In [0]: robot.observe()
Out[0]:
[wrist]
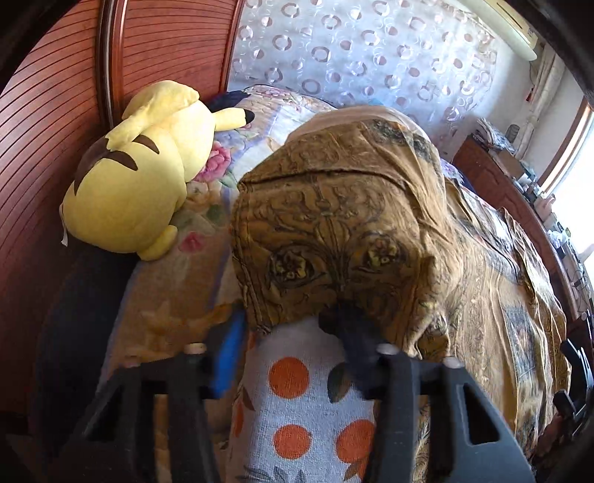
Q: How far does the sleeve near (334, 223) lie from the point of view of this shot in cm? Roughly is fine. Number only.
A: 10
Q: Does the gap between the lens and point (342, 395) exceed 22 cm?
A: no
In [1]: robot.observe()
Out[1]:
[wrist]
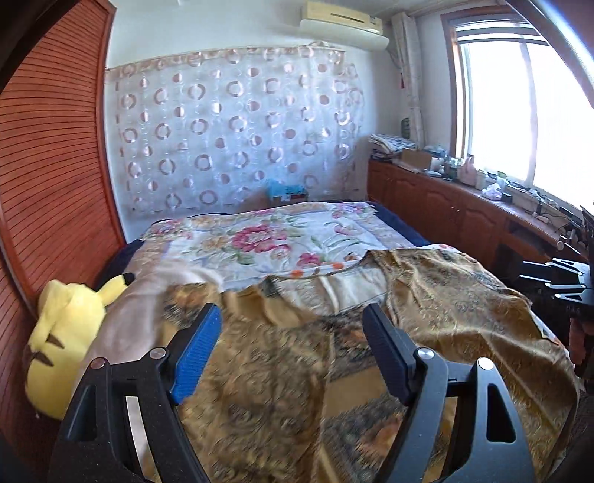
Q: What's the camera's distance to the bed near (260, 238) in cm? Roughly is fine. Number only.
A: 106
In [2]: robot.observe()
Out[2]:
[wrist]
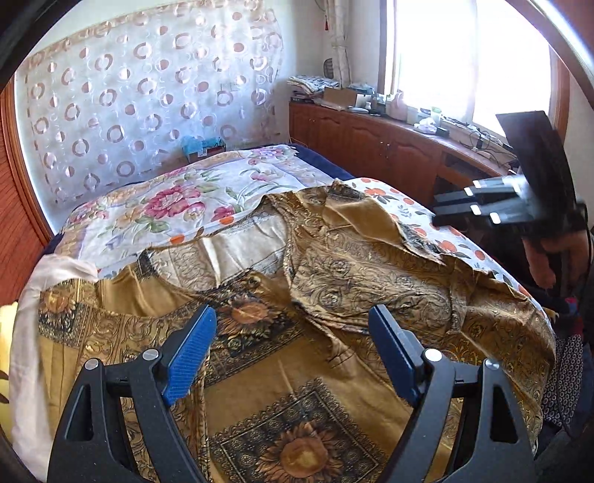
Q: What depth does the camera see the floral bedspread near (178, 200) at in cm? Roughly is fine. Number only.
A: 87
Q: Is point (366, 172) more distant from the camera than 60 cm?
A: yes
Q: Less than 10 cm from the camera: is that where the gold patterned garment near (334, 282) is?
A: no
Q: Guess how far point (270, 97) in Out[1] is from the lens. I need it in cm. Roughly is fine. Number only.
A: 162
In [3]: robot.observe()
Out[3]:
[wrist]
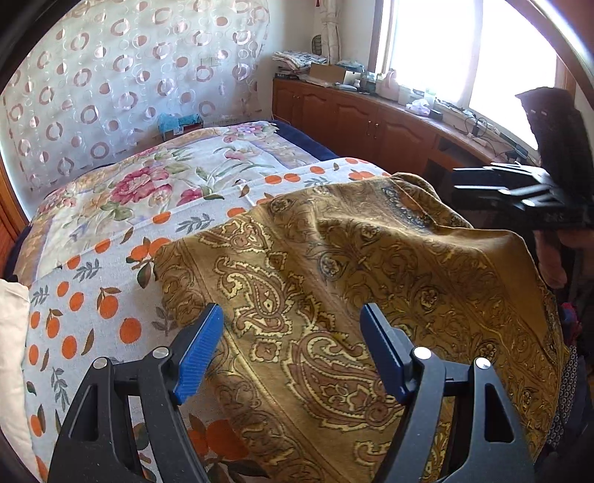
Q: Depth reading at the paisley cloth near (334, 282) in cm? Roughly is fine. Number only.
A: 16
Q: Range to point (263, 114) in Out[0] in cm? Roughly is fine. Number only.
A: 69
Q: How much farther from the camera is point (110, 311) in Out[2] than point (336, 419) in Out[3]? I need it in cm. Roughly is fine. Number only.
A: 8
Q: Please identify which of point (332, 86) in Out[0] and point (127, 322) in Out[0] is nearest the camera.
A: point (127, 322) in Out[0]
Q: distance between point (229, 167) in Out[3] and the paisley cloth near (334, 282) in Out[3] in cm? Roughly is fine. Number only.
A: 79
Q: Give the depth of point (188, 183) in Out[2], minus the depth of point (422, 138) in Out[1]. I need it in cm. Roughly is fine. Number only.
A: -71
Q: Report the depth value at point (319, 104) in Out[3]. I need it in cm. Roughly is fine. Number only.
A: 141
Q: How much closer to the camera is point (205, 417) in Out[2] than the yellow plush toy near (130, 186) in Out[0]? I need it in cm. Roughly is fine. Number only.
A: 14
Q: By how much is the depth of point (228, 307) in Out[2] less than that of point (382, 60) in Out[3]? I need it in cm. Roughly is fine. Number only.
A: 102
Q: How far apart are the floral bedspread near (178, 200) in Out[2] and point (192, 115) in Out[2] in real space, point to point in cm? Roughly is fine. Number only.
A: 113
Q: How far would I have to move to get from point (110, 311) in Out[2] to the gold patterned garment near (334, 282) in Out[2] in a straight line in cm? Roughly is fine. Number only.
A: 23
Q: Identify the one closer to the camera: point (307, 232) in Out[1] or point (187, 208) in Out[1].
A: point (307, 232) in Out[1]
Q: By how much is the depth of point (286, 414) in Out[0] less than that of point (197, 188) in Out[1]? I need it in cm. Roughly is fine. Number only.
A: 176
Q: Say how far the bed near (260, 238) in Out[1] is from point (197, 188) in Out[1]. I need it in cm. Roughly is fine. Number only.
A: 114
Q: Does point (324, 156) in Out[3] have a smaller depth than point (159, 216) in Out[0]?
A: no
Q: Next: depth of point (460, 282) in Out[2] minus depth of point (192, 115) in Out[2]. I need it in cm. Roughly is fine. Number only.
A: -128
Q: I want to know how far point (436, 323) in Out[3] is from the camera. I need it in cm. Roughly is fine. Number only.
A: 14
